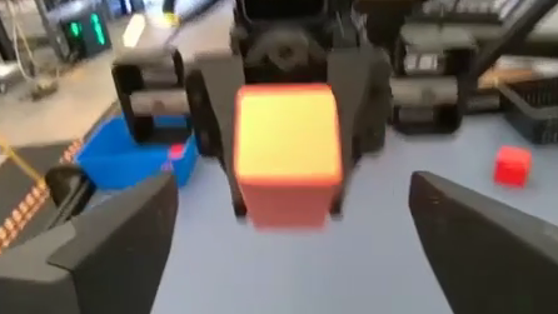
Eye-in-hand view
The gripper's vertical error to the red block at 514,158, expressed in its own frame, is 5 inches down.
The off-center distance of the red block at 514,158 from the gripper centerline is 11 inches right.
